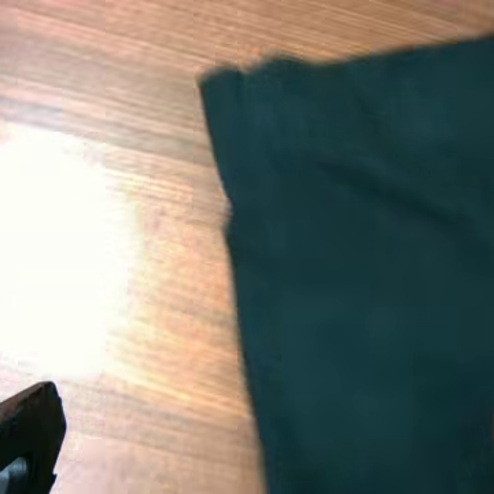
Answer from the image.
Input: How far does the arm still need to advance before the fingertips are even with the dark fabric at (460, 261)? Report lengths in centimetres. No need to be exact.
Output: 17 cm
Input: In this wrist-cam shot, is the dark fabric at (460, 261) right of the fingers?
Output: yes
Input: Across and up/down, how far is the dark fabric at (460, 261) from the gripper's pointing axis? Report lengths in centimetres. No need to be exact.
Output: right by 11 cm, then down by 5 cm
